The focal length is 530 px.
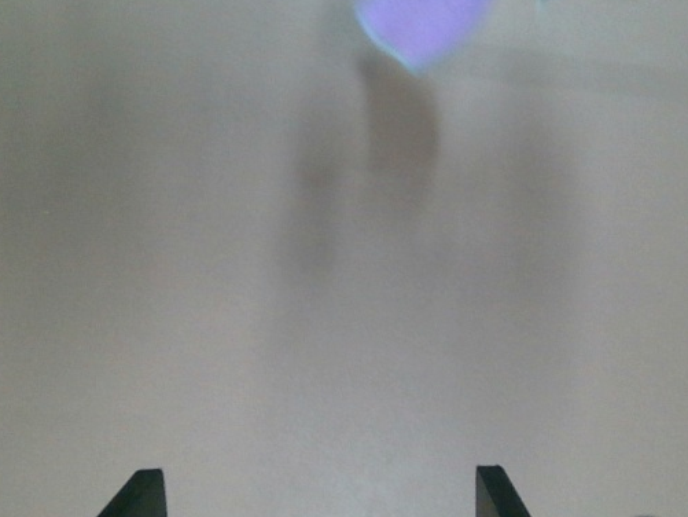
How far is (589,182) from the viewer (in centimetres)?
48.7

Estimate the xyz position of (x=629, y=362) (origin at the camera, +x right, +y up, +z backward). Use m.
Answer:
(0.256, -0.093, -0.464)

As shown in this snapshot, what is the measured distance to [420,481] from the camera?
0.437 meters

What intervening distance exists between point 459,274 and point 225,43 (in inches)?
11.46

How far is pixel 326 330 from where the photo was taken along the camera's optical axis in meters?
0.448

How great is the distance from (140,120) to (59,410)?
24.9cm

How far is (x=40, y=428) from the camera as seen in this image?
0.422m

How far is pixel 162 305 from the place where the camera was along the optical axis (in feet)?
1.448

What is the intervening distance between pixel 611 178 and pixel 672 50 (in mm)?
150

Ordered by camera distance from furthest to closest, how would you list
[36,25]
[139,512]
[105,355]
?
[36,25] > [105,355] > [139,512]

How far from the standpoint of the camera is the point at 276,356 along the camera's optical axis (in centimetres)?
44.2

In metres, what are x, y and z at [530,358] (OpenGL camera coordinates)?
(0.164, -0.087, -0.458)

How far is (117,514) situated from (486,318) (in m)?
0.383

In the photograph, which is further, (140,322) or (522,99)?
(522,99)

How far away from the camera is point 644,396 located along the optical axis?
460mm

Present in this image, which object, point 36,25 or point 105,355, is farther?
point 36,25

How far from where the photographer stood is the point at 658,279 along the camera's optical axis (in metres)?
0.478

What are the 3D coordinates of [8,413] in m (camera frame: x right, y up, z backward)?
(-0.266, -0.123, -0.421)

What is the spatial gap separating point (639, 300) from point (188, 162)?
419 mm

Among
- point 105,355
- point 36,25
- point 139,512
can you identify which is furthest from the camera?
point 36,25

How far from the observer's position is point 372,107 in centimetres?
48.2

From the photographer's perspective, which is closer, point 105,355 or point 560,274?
point 105,355

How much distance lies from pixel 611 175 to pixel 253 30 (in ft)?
1.162
